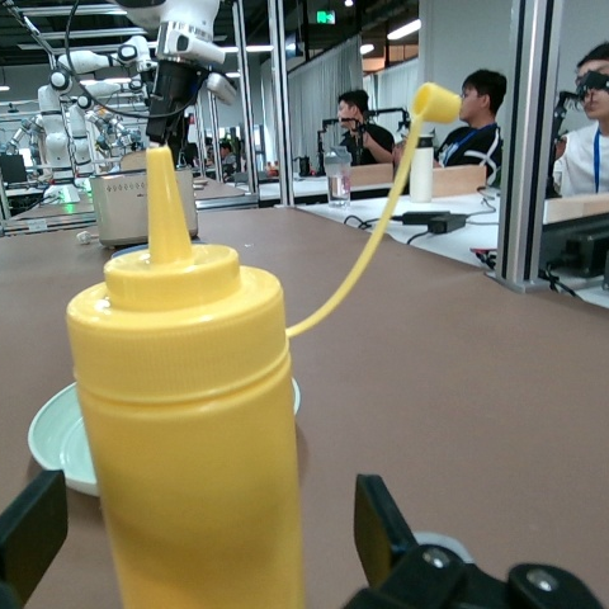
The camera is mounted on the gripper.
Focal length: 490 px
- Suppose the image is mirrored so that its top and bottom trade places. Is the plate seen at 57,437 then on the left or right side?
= left
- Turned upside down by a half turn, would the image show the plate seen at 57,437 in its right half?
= yes
